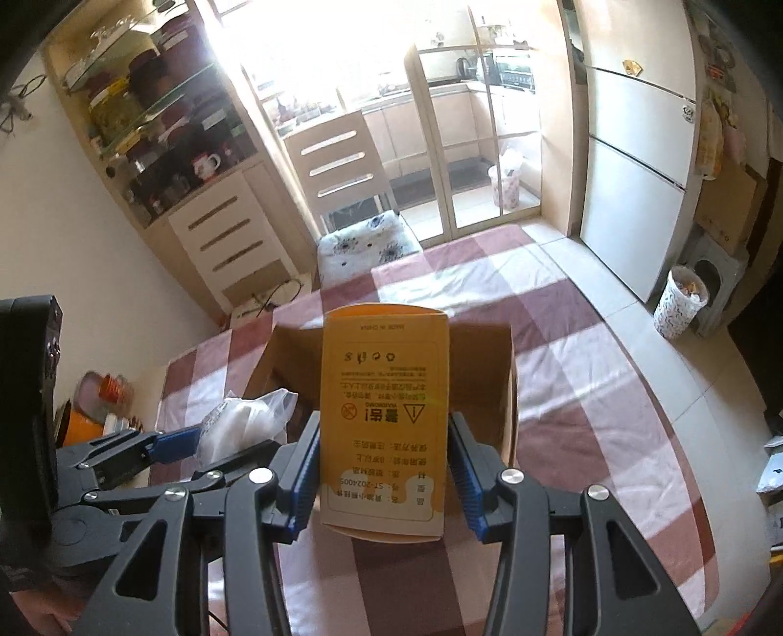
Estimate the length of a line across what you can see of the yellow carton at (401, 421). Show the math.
True size ≈ 4.3 cm
Endpoints: (320, 420), (447, 423)
Apparent size = sqrt((447 - 320)^2 + (423 - 420)^2) = 127 px
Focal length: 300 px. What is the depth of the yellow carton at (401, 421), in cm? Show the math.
Depth = focal length * true size / apparent size = 300 * 4.3 / 127 = 10.2 cm
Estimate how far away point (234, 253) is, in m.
1.052
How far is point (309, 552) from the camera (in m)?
0.299
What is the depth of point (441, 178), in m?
1.382
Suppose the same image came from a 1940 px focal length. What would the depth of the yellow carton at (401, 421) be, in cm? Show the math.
Depth = focal length * true size / apparent size = 1940 * 4.3 / 127 = 65.7 cm
